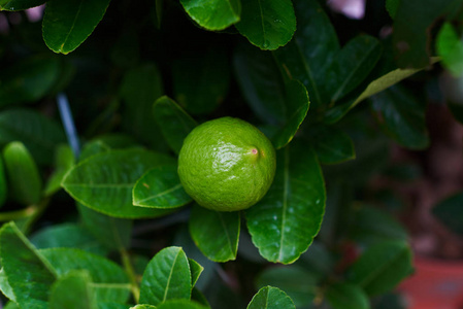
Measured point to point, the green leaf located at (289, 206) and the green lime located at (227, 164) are 5.0 cm apart.
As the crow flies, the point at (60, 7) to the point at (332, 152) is 15.7 cm.
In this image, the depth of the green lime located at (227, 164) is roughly 30.7 cm.
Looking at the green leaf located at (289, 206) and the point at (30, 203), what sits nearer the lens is the green leaf located at (289, 206).
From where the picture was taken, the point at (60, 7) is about 32.9 cm away.
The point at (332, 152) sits 35.9 cm from the camera.
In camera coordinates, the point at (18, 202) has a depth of 42.7 cm.
